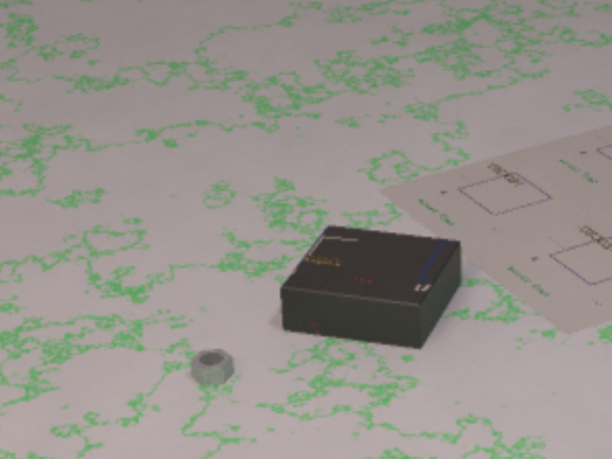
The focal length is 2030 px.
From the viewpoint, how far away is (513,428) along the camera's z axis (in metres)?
1.002

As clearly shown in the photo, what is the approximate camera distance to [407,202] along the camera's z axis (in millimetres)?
1231

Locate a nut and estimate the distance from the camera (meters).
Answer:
[212, 366], 1.053 meters

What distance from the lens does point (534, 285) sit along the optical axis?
1130 millimetres

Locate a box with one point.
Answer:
(372, 287)

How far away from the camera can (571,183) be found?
48.89 inches

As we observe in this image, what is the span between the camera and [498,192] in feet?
4.059

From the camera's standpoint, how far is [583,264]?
114.9 cm

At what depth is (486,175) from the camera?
1259 millimetres

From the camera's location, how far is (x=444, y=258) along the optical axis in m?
1.107
